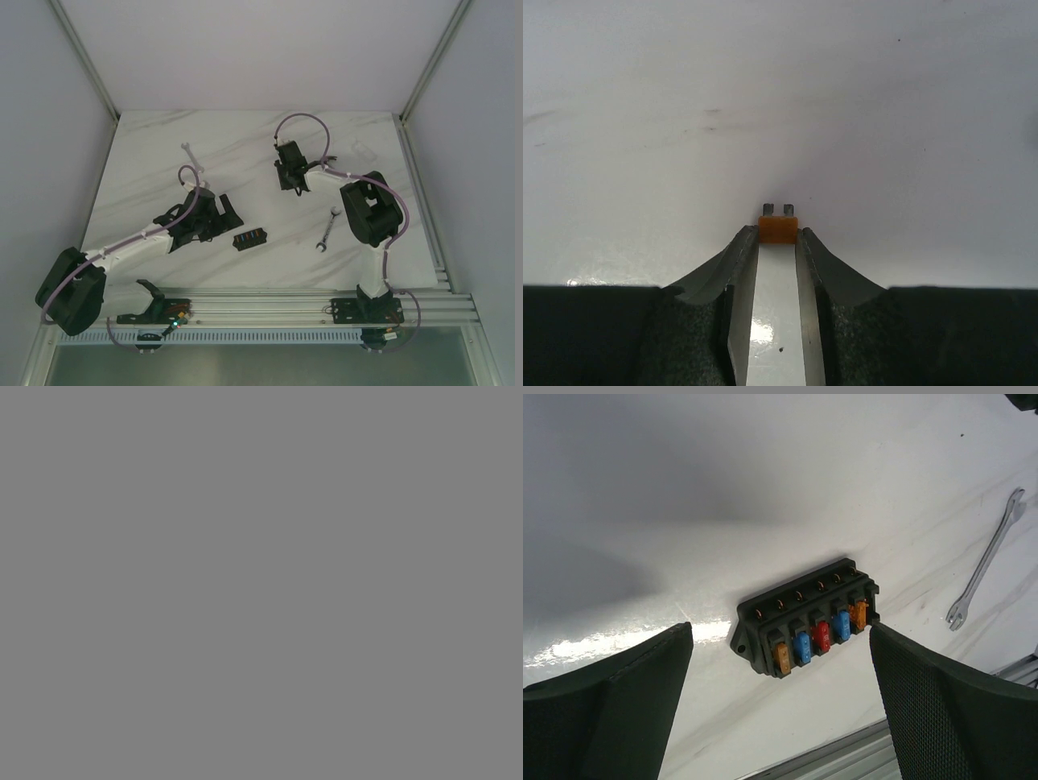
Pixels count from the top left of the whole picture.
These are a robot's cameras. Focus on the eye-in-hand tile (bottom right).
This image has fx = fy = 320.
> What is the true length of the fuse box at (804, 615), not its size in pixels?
4.0in
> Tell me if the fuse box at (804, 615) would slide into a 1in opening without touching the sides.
no
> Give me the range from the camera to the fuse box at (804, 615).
7.5in
